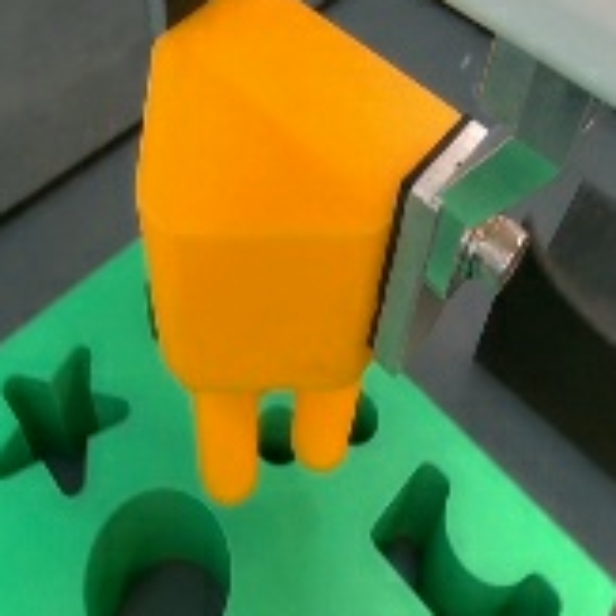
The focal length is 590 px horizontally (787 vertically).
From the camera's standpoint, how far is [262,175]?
11.0 centimetres

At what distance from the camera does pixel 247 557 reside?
0.213 metres

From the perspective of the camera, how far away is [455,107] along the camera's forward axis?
1.494ft

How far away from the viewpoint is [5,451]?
229mm

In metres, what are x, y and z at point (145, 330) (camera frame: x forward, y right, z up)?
(0.263, -0.074, -0.008)

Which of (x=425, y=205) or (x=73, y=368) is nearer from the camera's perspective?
(x=425, y=205)

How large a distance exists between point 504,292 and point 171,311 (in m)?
0.225

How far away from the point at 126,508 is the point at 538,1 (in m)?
0.198

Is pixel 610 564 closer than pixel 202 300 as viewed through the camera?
No

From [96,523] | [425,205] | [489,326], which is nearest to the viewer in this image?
[425,205]

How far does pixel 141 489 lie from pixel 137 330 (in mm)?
61

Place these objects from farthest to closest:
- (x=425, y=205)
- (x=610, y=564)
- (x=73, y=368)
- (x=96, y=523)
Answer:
(x=610, y=564) → (x=73, y=368) → (x=96, y=523) → (x=425, y=205)

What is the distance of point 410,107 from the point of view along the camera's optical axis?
0.123m

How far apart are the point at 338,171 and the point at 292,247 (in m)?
0.013

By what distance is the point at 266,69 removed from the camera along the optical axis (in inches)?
4.91

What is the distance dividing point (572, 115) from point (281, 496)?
16.2 centimetres

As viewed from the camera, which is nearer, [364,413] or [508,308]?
[364,413]

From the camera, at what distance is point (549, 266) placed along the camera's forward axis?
284mm

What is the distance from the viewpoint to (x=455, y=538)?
225mm

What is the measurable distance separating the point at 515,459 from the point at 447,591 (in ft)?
0.296

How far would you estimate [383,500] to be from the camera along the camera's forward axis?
23.0 cm

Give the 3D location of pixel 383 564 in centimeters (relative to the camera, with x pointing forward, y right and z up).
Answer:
(21.7, 2.7, -7.1)

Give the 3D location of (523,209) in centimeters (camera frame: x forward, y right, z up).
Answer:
(40.9, 14.2, 4.8)
